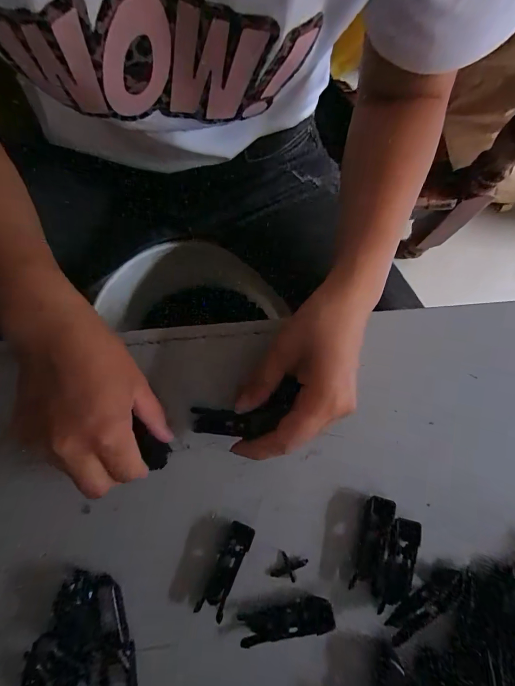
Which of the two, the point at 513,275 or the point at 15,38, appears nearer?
the point at 15,38

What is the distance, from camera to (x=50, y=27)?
0.600ft

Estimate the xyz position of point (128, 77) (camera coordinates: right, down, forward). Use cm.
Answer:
(-8.1, -16.7, 22.2)

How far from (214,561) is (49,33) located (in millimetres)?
341

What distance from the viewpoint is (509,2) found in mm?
209

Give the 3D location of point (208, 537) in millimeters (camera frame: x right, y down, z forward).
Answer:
(-37, 147, 267)

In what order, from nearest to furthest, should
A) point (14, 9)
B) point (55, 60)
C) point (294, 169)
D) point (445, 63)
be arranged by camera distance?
1. point (14, 9)
2. point (55, 60)
3. point (445, 63)
4. point (294, 169)

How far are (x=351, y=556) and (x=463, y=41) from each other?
1.155 ft

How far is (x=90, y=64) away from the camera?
0.674 feet

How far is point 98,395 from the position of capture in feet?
0.689

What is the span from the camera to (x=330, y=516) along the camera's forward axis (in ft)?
0.872

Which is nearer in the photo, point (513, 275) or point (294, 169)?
point (294, 169)

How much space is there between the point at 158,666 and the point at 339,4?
0.433 metres

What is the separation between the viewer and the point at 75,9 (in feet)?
0.590

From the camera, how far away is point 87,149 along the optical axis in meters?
0.323

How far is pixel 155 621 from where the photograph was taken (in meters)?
0.252

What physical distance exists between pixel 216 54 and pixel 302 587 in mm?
359

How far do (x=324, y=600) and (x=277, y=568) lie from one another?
0.040 meters

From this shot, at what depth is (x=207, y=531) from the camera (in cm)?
26.8

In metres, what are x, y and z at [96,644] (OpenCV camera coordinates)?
(-0.113, 0.211, 0.248)

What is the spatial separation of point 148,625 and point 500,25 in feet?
1.514

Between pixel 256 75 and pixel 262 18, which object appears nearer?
pixel 262 18

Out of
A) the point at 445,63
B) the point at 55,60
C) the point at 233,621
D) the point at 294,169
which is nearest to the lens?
the point at 55,60
